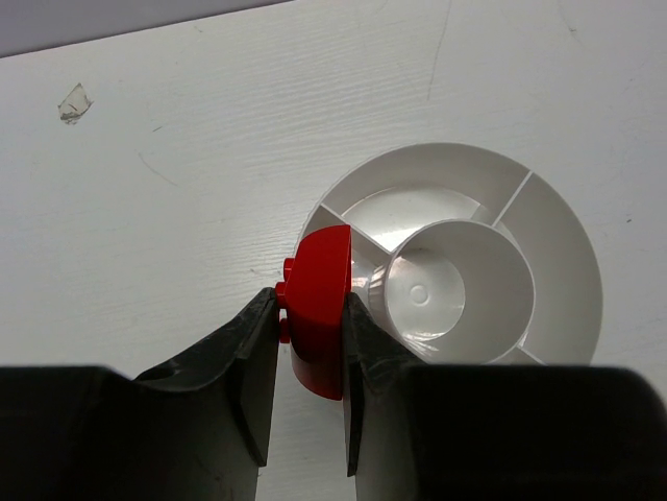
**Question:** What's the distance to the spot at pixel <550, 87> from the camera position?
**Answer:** approximately 29.5 cm

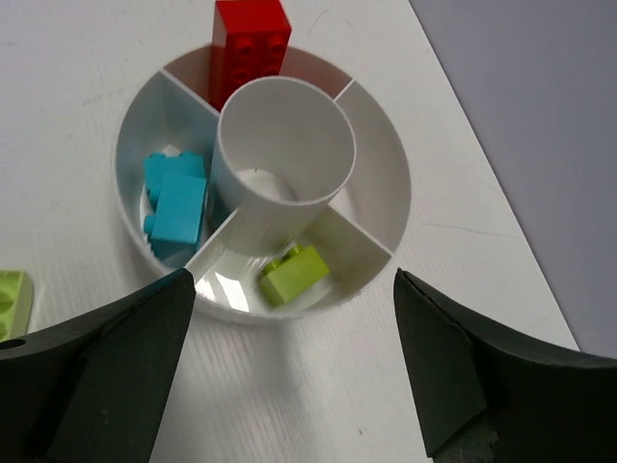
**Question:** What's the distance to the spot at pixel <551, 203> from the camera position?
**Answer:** approximately 31.0 cm

